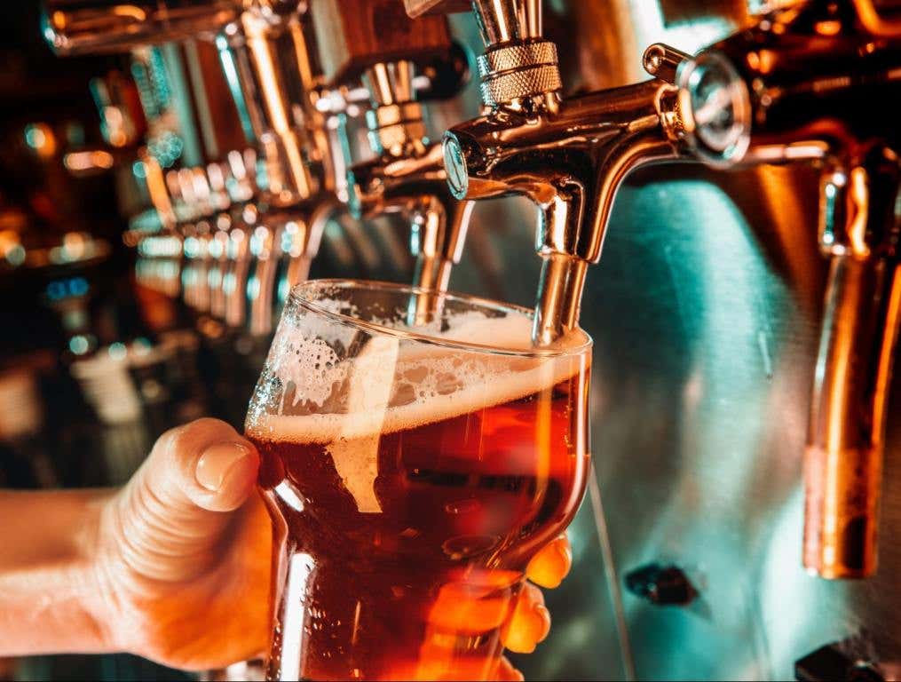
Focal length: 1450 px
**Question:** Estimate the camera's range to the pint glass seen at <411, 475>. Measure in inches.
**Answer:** Close to 16.2 in.

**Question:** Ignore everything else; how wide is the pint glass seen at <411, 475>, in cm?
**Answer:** Somewhere near 9.8 cm.

